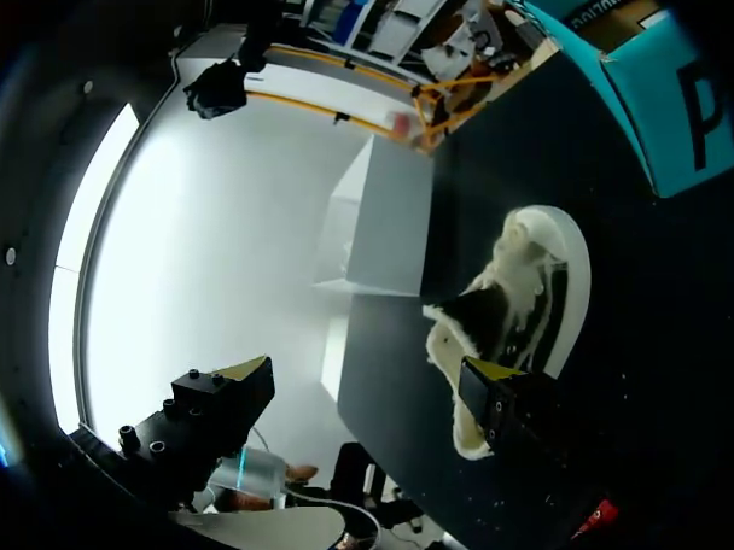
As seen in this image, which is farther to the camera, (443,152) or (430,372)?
(443,152)

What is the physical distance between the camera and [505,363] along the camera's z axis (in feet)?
0.522

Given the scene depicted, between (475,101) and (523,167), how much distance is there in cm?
184.2

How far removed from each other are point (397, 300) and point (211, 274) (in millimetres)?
1331

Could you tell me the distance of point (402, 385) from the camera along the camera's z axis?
1.416 feet

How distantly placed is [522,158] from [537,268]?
18.8 centimetres

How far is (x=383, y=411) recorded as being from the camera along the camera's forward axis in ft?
1.536

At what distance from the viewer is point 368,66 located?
162.9cm

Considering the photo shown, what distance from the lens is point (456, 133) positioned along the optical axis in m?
0.418

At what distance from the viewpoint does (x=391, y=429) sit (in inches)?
16.63

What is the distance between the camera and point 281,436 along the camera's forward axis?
137.0 centimetres

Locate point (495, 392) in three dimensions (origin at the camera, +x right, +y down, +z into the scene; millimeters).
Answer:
(45, 42, 76)

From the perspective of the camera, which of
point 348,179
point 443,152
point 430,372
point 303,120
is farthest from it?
point 303,120

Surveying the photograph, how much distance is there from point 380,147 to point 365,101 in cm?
184.2

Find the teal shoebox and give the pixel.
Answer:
(663, 100)

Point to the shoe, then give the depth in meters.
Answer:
[530,293], 0.168 meters

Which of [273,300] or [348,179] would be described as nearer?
[348,179]

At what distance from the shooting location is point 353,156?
178.6 cm

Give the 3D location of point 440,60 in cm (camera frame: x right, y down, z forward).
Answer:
(63.0, -186.2, 157.0)
